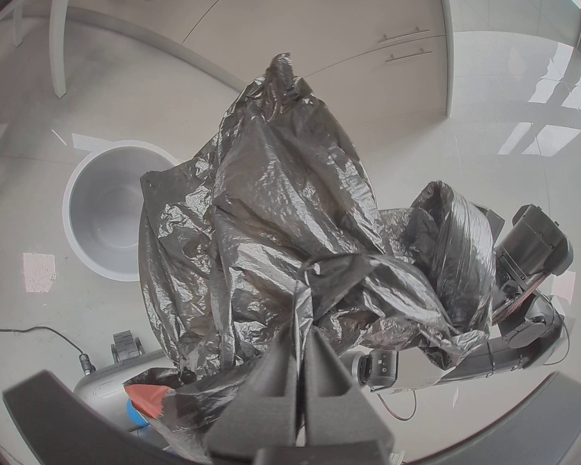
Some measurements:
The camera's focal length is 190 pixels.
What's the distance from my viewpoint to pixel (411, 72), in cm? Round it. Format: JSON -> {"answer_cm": 42}
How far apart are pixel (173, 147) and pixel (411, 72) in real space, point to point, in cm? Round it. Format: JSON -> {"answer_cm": 82}
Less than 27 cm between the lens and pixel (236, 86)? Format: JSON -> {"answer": false}
